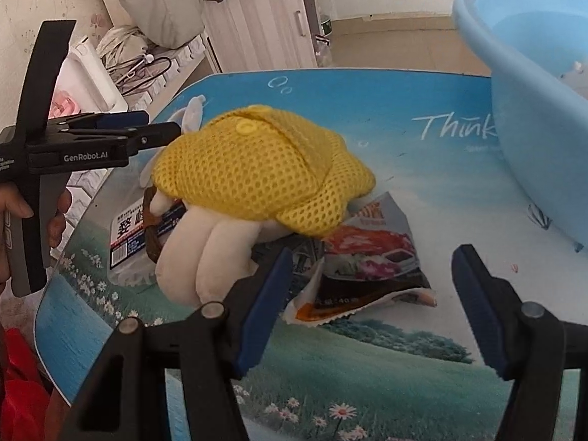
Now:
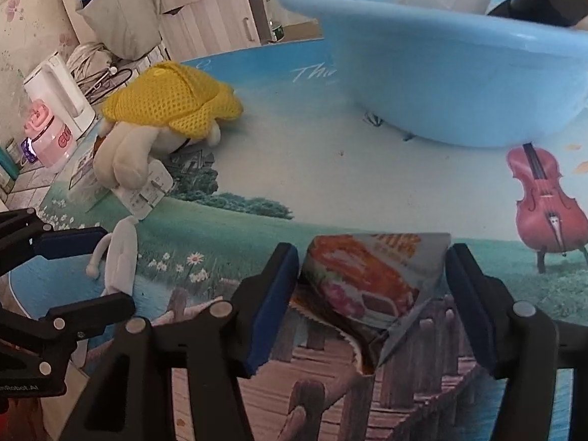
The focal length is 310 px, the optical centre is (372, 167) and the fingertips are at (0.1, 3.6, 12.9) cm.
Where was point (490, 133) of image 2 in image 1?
out of view
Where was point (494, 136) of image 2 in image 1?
out of view
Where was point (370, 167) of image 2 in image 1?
[548, 289]
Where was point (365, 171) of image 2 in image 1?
[545, 295]
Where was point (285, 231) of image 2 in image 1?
[466, 378]
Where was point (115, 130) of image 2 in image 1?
[189, 221]
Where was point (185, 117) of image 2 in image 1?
[303, 207]
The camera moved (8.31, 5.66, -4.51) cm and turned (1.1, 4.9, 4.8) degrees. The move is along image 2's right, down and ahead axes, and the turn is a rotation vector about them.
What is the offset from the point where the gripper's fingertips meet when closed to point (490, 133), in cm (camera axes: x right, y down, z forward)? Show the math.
Same point in image 1: out of view, so can't triangulate
Depth ≈ 15.6 cm
Right of the camera ≈ 6.3 cm
Down from the camera ≈ -1.8 cm
Offset = (right, down, depth) − fingertips = (6.3, -1.8, 15.6) − (0.1, 3.6, 12.9) = (6.2, -5.4, 2.7) cm
Is that point where the fingertips would close? no
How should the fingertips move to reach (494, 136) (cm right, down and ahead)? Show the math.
Same point in image 1: out of view, so can't triangulate
Depth ≈ 15.8 cm
Right of the camera ≈ 6.7 cm
Down from the camera ≈ -1.7 cm
Offset = (right, down, depth) − fingertips = (6.7, -1.7, 15.8) − (0.1, 3.6, 12.9) = (6.6, -5.3, 2.9) cm
Is that point where the fingertips would close? no
